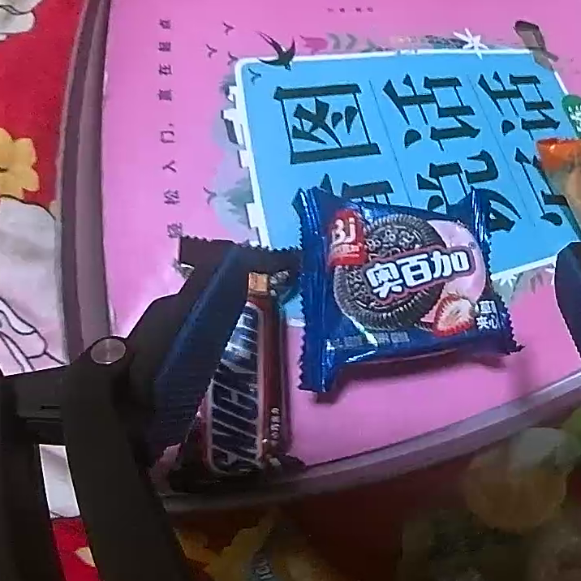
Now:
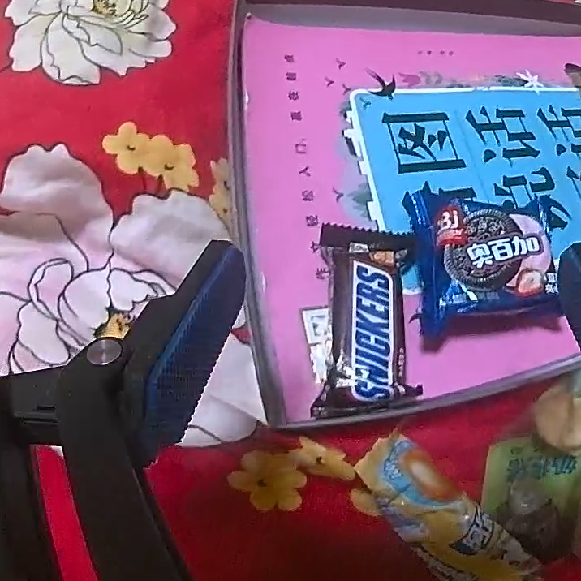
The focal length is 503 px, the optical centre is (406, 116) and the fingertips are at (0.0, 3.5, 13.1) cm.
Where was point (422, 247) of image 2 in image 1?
[308, 267]
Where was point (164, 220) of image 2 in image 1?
out of view
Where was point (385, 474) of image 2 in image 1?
[252, 574]
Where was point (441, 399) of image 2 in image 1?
[327, 478]
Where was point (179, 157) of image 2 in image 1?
[16, 155]
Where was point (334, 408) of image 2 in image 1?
[195, 480]
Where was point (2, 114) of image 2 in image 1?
out of view
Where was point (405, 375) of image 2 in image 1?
[284, 440]
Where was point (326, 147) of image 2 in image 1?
[200, 133]
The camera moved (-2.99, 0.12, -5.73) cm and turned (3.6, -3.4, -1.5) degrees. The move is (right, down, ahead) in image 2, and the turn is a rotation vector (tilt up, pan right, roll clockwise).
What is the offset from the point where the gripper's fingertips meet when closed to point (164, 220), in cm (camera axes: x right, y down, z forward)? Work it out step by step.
Same point in image 1: out of view, so can't triangulate
Depth by eye ~ 18.0 cm
Right of the camera ~ -9.6 cm
Down from the camera ~ 4.1 cm
From the fingertips = (right, down, depth) - fingertips = (-9.6, 4.1, 18.0) - (0.0, 3.5, 13.1) = (-9.6, 0.6, 4.9) cm
Between the fingers? no
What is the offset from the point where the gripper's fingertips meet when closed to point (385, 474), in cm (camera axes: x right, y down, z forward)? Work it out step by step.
Same point in image 1: (252, 574)
Lens distortion: too large to triangulate
Depth by eye ~ 13.4 cm
Right of the camera ~ -0.7 cm
Down from the camera ~ 11.7 cm
From the fingertips = (right, down, depth) - fingertips = (-0.7, 11.7, 13.4) - (0.0, 3.5, 13.1) = (-0.7, 8.2, 0.3) cm
Between the fingers? no
